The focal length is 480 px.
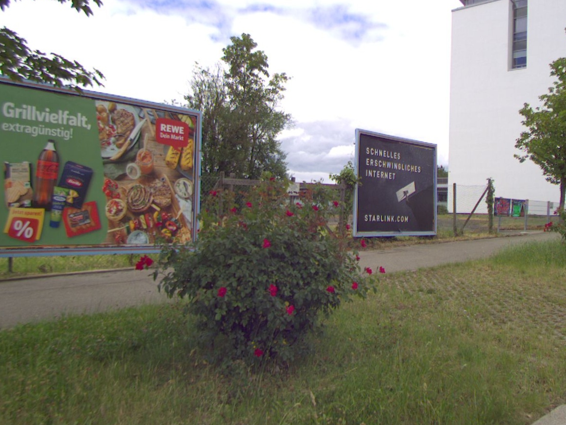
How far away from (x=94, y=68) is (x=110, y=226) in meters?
5.00

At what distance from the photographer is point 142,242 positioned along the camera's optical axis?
9.38 m

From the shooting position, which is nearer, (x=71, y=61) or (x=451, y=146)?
(x=71, y=61)

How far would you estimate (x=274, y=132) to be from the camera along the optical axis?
4092 cm

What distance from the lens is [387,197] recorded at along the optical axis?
1368cm

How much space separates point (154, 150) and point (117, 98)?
1.15m

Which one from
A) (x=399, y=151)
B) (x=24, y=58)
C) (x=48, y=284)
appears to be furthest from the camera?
(x=399, y=151)

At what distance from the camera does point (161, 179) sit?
9.56 meters

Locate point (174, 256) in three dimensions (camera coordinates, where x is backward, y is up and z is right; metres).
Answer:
(-4.42, -0.37, -0.97)

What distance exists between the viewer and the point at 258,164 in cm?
4167

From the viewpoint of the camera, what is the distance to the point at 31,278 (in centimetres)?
793

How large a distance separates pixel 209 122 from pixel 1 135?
2815 cm

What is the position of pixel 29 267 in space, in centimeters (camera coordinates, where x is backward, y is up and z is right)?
(-909, -95, -460)

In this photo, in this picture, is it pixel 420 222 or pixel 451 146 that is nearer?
pixel 420 222

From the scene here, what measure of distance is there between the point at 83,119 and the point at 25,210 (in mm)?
1788

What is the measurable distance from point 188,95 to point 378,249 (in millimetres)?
26383

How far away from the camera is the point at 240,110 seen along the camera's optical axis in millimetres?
35185

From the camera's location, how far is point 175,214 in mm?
9779

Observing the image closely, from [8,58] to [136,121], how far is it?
531 centimetres

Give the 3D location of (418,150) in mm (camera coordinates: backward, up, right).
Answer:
(-14559, 1830, 4187)

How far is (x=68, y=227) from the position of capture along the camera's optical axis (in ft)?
28.3

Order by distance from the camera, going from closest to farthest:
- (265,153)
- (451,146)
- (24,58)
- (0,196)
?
1. (24,58)
2. (0,196)
3. (265,153)
4. (451,146)
